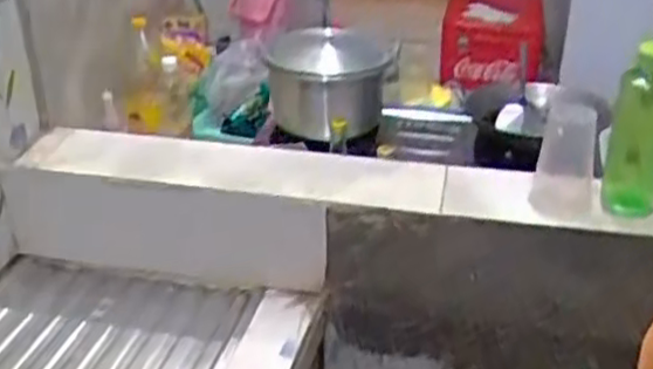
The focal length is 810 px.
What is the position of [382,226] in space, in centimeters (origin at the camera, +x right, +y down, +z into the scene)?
(7.8, 5.9, 114.0)

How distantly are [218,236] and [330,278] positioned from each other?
0.656 ft

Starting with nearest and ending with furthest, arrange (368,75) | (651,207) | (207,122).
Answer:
(651,207) → (368,75) → (207,122)

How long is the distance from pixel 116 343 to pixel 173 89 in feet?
3.219

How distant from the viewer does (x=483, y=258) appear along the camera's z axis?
1.167 metres

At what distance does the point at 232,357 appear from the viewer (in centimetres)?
108.8

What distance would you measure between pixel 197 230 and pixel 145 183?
0.114 m

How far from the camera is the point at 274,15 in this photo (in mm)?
2421

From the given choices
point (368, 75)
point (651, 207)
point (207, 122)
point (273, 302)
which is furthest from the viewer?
point (207, 122)

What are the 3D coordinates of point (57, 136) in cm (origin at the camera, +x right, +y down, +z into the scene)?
(-42.8, -7.7, 127.4)

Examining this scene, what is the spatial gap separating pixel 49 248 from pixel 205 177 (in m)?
0.317

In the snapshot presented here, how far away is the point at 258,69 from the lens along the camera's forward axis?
2419 mm

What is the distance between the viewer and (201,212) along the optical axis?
1.201 meters

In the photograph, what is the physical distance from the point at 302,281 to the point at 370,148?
461mm

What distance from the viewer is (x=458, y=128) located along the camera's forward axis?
189.4 cm

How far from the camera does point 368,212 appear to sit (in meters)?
1.128

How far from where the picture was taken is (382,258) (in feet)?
3.799

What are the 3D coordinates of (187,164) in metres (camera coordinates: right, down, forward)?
(-0.202, -0.029, 1.172)

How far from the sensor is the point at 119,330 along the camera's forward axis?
117.7 centimetres

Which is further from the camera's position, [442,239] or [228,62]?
[228,62]

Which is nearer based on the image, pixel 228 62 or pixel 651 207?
pixel 651 207

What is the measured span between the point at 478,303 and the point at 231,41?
1.516 m
